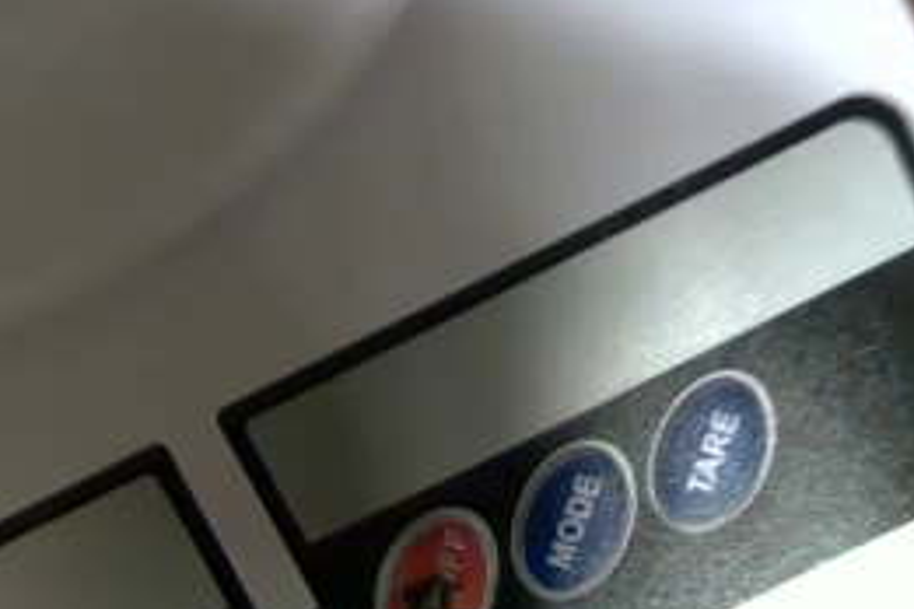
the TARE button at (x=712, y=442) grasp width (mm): 11
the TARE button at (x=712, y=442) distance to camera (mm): 106
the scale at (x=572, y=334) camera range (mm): 105
